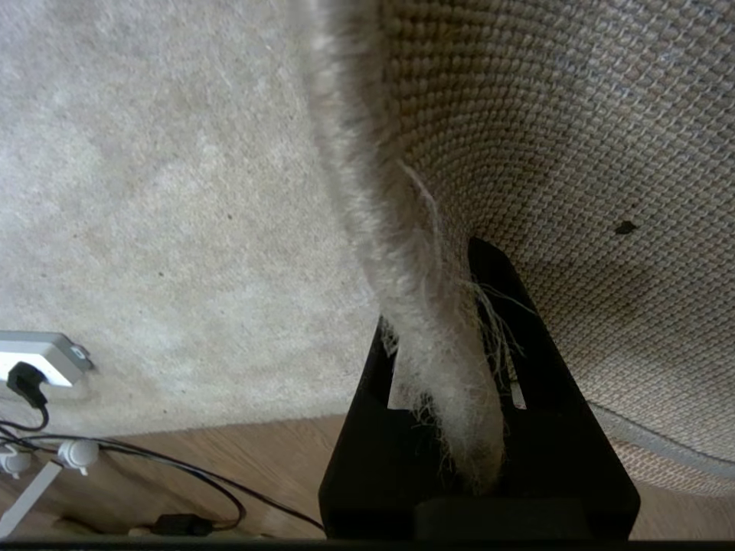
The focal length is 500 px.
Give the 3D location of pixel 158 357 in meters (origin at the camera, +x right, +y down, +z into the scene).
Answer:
(-0.219, 0.086, 0.538)

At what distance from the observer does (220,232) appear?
0.378 meters

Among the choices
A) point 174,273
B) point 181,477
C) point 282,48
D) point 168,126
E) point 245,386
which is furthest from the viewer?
point 181,477

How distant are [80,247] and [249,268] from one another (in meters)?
0.157

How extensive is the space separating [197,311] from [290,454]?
0.266m

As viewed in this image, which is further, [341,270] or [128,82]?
[341,270]

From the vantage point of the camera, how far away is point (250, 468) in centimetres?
70.6

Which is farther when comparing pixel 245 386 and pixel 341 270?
pixel 245 386

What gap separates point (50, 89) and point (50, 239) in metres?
0.159

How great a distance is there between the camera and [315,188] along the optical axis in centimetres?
32.5

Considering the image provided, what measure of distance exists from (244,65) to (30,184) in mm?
230

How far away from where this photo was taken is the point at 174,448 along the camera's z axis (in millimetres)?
722

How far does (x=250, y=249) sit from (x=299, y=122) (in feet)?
0.395

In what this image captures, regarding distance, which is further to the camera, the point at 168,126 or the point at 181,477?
the point at 181,477

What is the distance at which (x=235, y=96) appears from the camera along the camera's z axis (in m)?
0.294

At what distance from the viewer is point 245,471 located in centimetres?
71.6

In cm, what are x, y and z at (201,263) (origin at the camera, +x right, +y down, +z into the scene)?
(-13.2, -0.9, 41.0)

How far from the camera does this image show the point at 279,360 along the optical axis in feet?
1.568

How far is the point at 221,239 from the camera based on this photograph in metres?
0.383

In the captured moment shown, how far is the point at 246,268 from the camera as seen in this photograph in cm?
39.9

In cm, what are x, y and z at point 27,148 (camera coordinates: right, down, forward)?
(-24.1, -9.0, 37.2)

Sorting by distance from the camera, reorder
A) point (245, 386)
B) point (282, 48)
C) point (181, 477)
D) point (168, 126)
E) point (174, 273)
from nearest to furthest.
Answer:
point (282, 48)
point (168, 126)
point (174, 273)
point (245, 386)
point (181, 477)

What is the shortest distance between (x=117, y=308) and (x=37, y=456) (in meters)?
0.582
